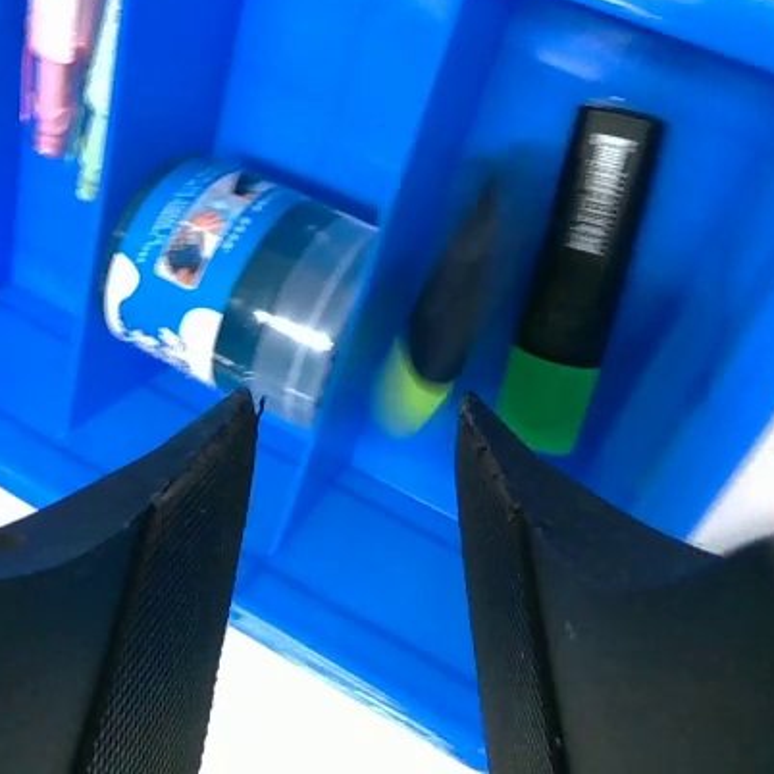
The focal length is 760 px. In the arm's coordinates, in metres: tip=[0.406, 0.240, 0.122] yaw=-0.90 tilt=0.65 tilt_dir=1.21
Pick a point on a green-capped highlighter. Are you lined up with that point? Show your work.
Green-capped highlighter: pixel (613, 147)
Going straight down, the gripper lands at: (452, 307)
Gap right in the picture ≈ 0.037 m
Gap up in the picture ≈ 0.043 m
Picture right, in the arm's axes = (cos(yaw), sin(yaw)) = (cos(-0.90), sin(-0.90)) = (0.622, -0.783)
Picture up, in the arm's axes = (-sin(yaw), cos(yaw)) = (0.783, 0.622)
Move = gap right * picture right + gap up * picture up = 0.037 * (0.622, -0.783) + 0.043 * (0.783, 0.622) = (0.057, -0.002) m
Goal = tip + move = (0.406, 0.240) + (0.057, -0.002) = (0.463, 0.238) m
Distance to move = sqrt(0.057^2 + (-0.002)^2) = 0.057 m
Lined up (within 0.02 m)? 0.057 >= 0.02, so no
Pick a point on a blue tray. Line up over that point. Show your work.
Blue tray: pixel (353, 24)
Going straight down, the gripper lands at: (452, 307)
Gap right in the picture ≈ -0.041 m
Gap up in the picture ≈ 0.074 m
Picture right, in the arm's axes = (cos(yaw), sin(yaw)) = (cos(-0.90), sin(-0.90)) = (0.622, -0.783)
Picture up, in the arm's axes = (-sin(yaw), cos(yaw)) = (0.783, 0.622)
Move = gap right * picture right + gap up * picture up = -0.041 * (0.622, -0.783) + 0.074 * (0.783, 0.622) = (0.032, 0.078) m
Goal = tip + move = (0.406, 0.240) + (0.032, 0.078) = (0.438, 0.318) m
Distance to move = sqrt(0.032^2 + 0.078^2) = 0.084 m
Lined up to begin with (within 0.02 m)? 0.084 >= 0.02, so no
